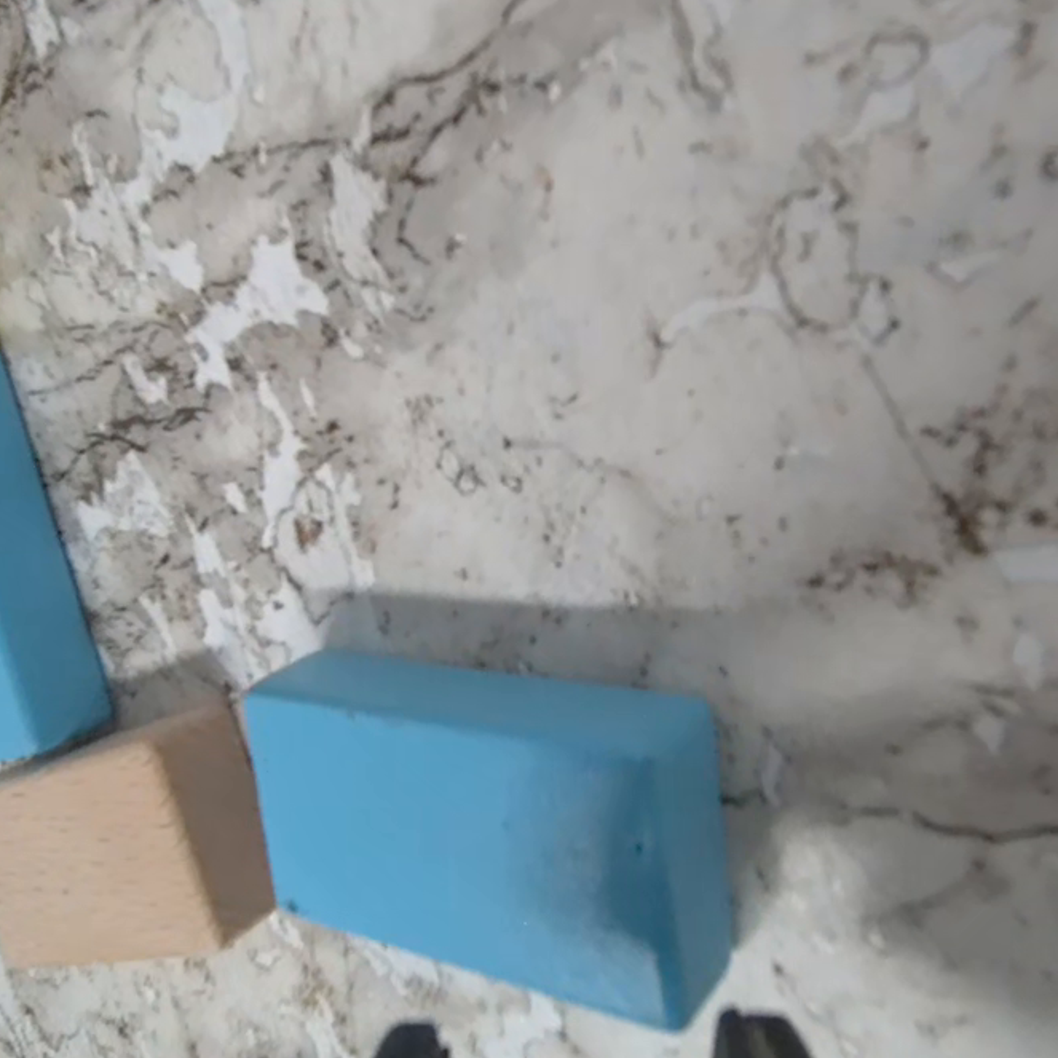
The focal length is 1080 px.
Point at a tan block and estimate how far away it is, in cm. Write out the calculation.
Pixel: (109, 841)
Edge pixels: (88, 746), (159, 956)
Size in the image = √((159 − 88)² + (956 − 746)²) = 222 px
Physical size ≈ 3.0 cm
Distance from the camera = focal length × physical size / size in the image = 1080 × 3.0 / 222 = 14.6 cm
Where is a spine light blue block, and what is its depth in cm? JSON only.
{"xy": [492, 816], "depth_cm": 11.3}
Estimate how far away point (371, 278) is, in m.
0.126
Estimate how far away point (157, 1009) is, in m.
0.184
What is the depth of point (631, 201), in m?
0.107
